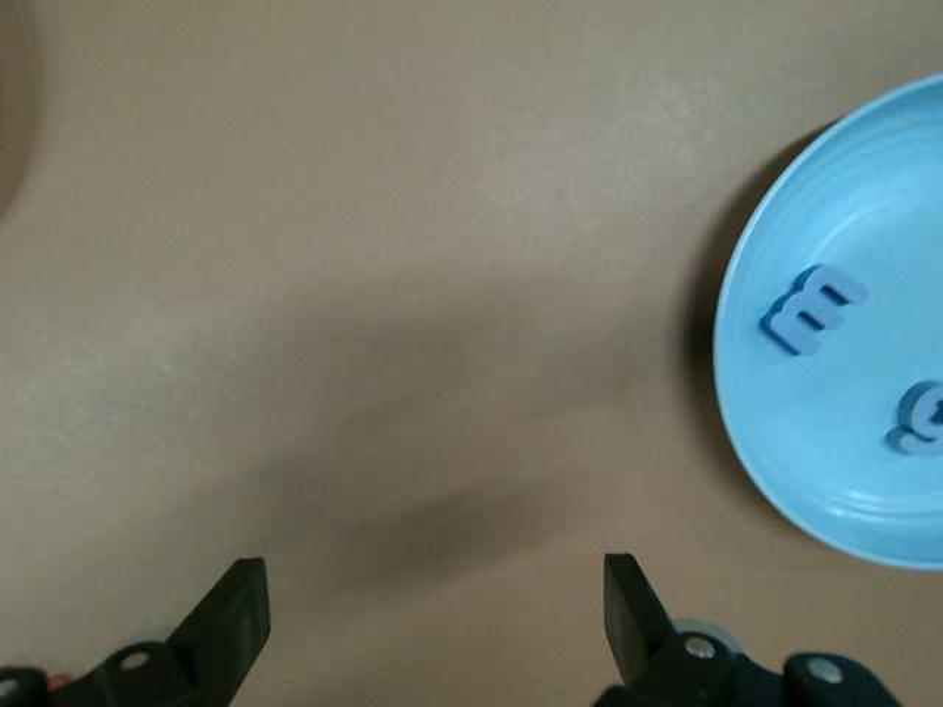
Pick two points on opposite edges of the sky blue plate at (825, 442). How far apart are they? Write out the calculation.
Actual span ~ 16.7 cm
Edges: (828, 128), (828, 544)
Apparent span = 544 - 128 = 416 px
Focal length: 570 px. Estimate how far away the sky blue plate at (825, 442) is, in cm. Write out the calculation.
Depth = focal length * actual span / apparent span = 570 * 16.7 / 416 = 22.9 cm
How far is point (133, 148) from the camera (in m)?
0.242
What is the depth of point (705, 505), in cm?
26.1
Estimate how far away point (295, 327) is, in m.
0.253
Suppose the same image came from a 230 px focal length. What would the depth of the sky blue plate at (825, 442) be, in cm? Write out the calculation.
Depth = focal length * actual span / apparent span = 230 * 16.7 / 416 = 9.2 cm
